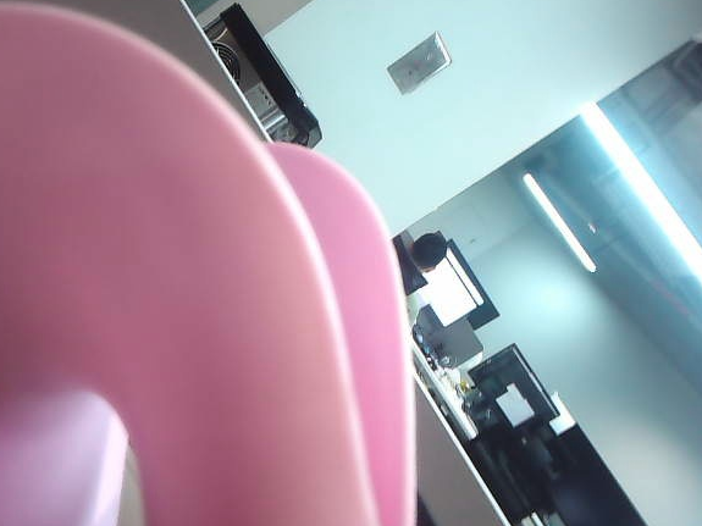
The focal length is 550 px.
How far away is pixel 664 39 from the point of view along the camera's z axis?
68.59 inches

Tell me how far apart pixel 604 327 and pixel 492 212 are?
101.3 centimetres

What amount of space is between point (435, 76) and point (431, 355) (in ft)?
5.12

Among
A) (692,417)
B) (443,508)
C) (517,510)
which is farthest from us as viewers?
(692,417)

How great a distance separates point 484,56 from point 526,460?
1.72 metres

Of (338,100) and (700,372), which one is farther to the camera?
(700,372)

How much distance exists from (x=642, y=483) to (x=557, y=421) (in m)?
1.35

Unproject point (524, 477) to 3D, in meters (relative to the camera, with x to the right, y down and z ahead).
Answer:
(0.754, 0.934, 2.427)

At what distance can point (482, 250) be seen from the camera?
12.169ft

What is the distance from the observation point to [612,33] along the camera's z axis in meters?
1.70

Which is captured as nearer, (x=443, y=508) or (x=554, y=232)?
(x=443, y=508)

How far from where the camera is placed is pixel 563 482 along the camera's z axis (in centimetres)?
239.6

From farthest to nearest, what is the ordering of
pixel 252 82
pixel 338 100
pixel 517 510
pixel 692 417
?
1. pixel 692 417
2. pixel 517 510
3. pixel 338 100
4. pixel 252 82

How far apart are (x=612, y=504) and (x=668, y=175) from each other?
1675 mm

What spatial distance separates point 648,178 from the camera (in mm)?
2922

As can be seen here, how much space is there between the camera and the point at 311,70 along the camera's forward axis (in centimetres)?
160.1

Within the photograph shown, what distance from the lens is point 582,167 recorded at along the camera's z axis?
339.3 cm

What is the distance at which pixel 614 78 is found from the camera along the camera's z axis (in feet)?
5.83

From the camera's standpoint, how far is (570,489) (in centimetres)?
238.6

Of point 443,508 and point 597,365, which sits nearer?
point 443,508

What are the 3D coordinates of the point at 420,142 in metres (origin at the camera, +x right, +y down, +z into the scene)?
(0.223, -0.387, 1.764)

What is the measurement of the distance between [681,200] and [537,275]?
98.2cm

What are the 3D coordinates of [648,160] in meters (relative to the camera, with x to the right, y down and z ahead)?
(1.579, -0.544, 2.917)
